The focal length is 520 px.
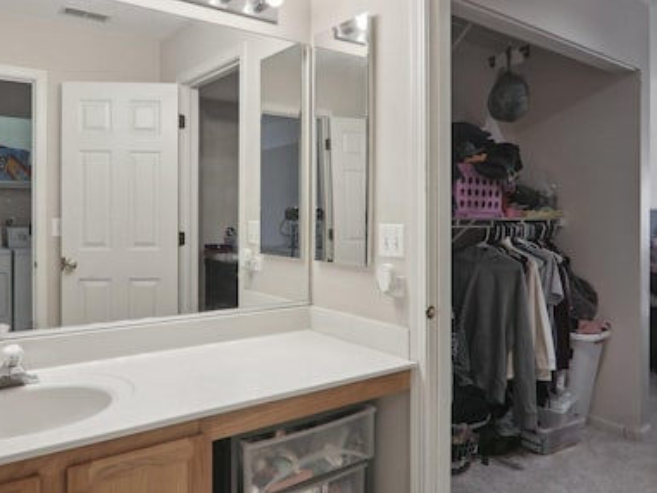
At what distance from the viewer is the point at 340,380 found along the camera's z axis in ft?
5.34

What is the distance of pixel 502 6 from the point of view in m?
2.43

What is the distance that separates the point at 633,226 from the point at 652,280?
1.54 metres

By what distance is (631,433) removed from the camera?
11.0ft

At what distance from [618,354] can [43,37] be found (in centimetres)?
351

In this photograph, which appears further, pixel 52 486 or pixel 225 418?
pixel 225 418

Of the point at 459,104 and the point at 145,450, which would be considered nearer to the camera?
the point at 145,450

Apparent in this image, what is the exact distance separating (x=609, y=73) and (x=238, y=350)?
2916 millimetres

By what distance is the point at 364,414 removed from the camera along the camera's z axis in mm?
1877

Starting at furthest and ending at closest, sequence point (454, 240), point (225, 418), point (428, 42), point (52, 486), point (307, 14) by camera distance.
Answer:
point (454, 240) > point (307, 14) > point (428, 42) > point (225, 418) > point (52, 486)

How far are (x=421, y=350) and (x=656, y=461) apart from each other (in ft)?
6.66

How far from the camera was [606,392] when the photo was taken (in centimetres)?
350

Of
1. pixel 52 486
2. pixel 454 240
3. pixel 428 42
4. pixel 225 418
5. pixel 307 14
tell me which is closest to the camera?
pixel 52 486

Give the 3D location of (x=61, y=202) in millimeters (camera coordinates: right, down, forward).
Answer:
(-891, -146, 1632)

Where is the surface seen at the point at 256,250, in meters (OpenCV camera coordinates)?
(-0.31, 0.02, 2.15)

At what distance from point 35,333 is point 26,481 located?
635 millimetres

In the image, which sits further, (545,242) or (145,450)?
(545,242)

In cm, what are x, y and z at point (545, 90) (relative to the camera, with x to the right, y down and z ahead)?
(142, -105, 368)

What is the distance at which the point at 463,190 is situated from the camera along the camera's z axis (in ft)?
9.47

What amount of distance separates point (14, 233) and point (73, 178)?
0.85 feet

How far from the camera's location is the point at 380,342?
197 centimetres

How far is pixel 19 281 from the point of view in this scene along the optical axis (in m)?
1.55

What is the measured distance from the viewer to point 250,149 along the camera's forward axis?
2.12 m
